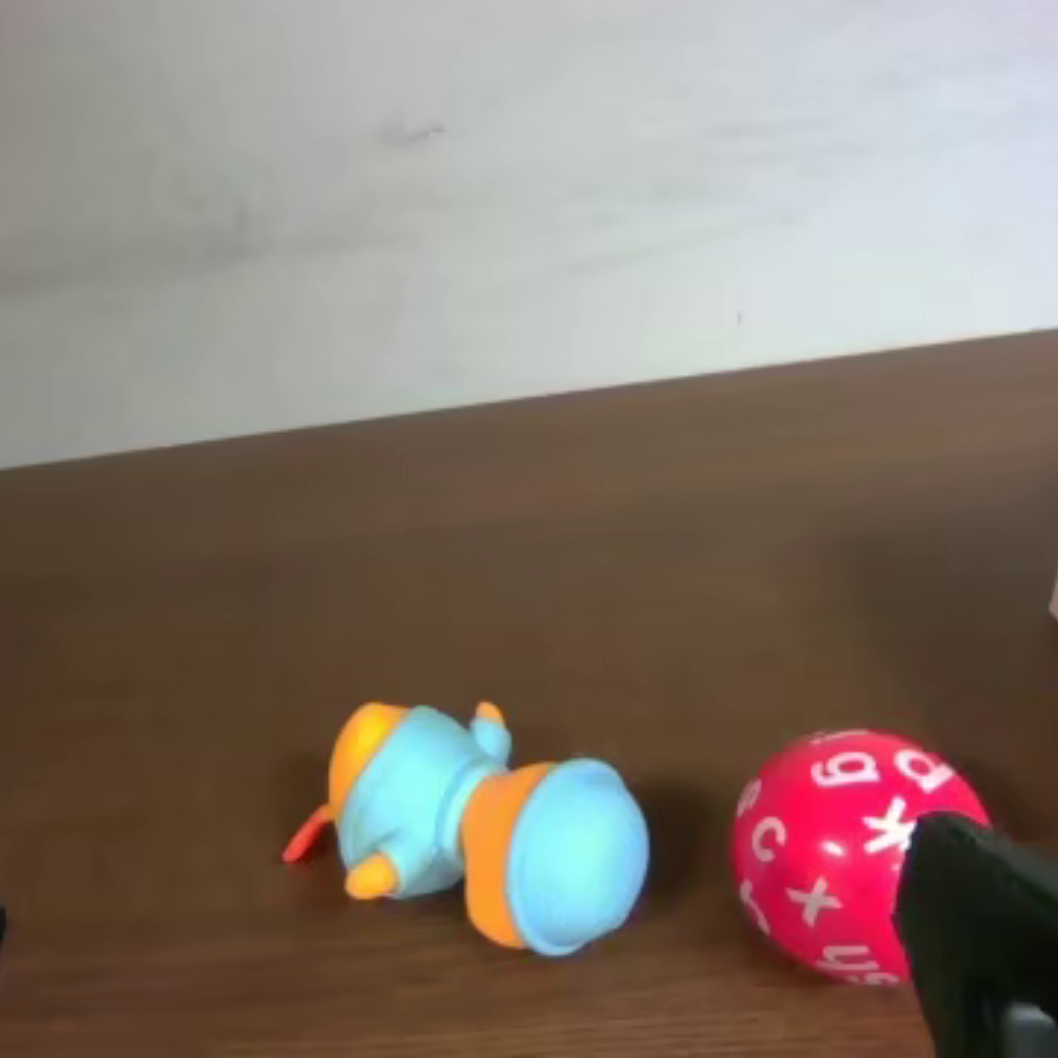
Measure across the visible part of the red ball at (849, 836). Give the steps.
True span ≈ 6.2 cm
Edges: (790, 952), (901, 738)
Span in pixels = sqrt((901 - 790)^2 + (952 - 738)^2) = 241 px
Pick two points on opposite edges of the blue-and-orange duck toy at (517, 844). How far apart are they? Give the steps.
True span ≈ 10.2 cm
Edges: (332, 757), (632, 899)
Span in pixels = sqrt((632 - 332)^2 + (899 - 757)^2) = 332 px
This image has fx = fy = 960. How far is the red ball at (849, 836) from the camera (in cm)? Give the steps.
Depth = focal length * true span / span in pixels = 960 * 6.2 / 241 = 24.7 cm
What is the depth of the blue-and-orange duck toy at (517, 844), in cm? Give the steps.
Depth = focal length * true span / span in pixels = 960 * 10.2 / 332 = 29.5 cm
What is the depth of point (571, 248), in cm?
57.5
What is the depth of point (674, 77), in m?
0.530
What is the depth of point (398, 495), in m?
0.528
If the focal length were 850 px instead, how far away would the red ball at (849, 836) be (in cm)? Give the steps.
Depth = focal length * true span / span in pixels = 850 * 6.2 / 241 = 21.9 cm
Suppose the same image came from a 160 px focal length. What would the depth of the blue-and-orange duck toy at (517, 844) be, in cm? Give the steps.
Depth = focal length * true span / span in pixels = 160 * 10.2 / 332 = 4.9 cm
